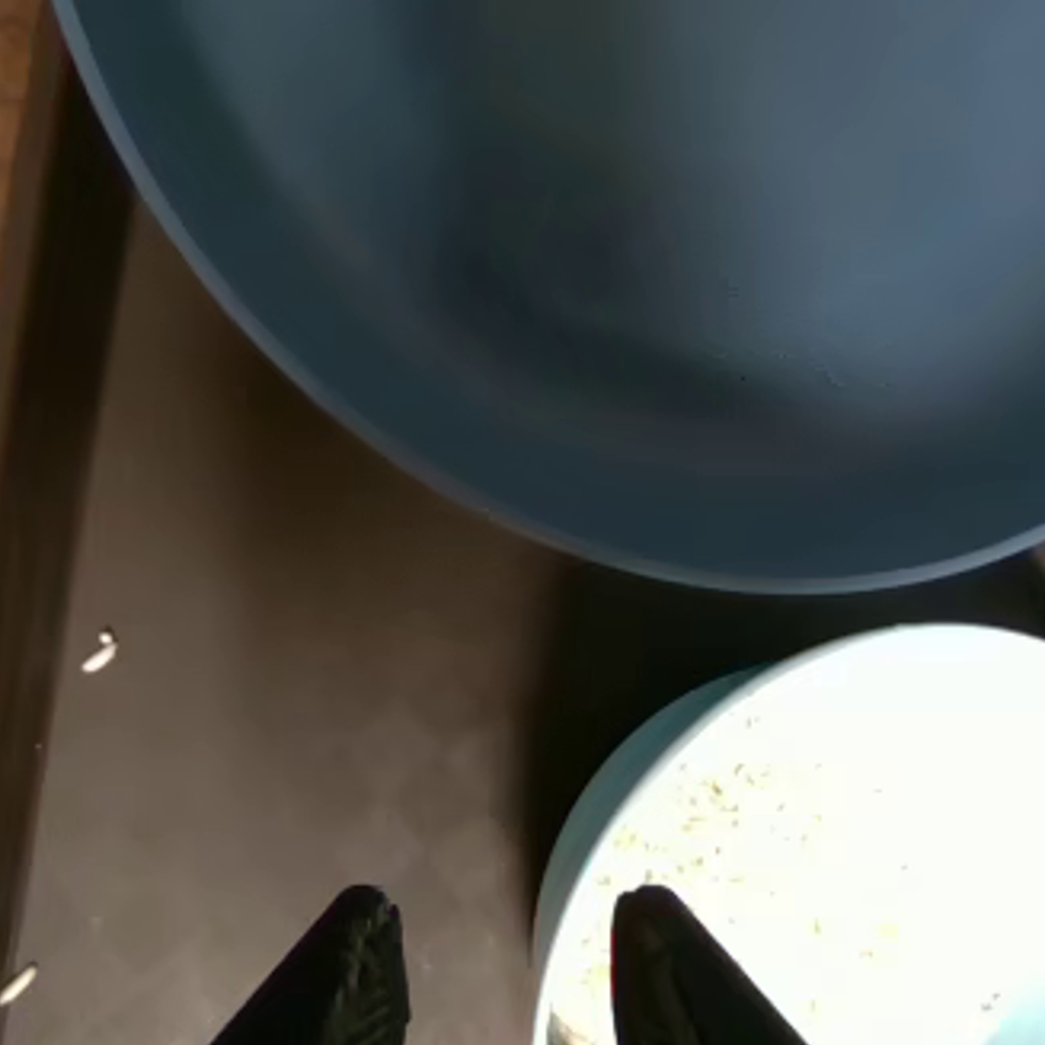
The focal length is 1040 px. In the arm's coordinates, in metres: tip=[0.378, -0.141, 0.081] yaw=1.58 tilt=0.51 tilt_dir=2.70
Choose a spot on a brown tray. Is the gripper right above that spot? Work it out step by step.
Brown tray: at (365, 701)
Going straight down, the gripper lands at: (372, 764)
Gap right in the picture ≈ -0.001 m
Gap up in the picture ≈ 0.011 m
Picture right, in the arm's axes = (cos(yaw), sin(yaw)) = (cos(1.58), sin(1.58)) = (-0.009, 1.000)
Picture up, in the arm's axes = (-sin(yaw), cos(yaw)) = (-1.000, -0.009)
Move = gap right × picture right + gap up × picture up = -0.001 × (-0.009, 1.000) + 0.011 × (-1.000, -0.009) = (-0.011, -0.001) m
Goal = tip + move = (0.378, -0.141) + (-0.011, -0.001) = (0.367, -0.142) m
Distance to move = √((-0.011)² + (-0.001)²) = 0.011 m
Lined up (within 0.02 m)? 0.011 < 0.02, so yes
